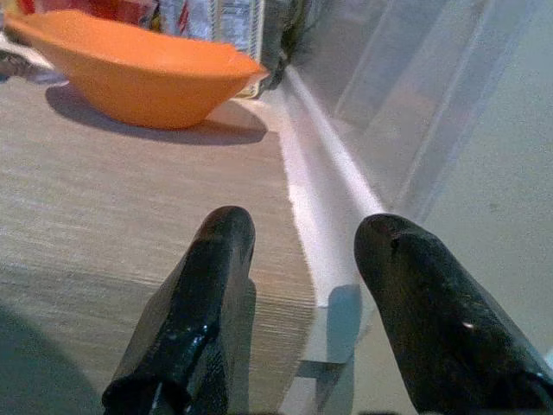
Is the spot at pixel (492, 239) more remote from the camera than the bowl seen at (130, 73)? no
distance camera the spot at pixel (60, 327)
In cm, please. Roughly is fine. 13 centimeters from the camera.
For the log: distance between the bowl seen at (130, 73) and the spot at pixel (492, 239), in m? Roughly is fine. It comes to 0.21 meters.
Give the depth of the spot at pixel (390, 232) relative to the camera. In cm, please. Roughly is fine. It's roughly 9 centimeters from the lens.
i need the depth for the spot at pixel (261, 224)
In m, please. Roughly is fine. 0.18 meters or so.
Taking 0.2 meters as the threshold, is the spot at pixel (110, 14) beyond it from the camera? yes
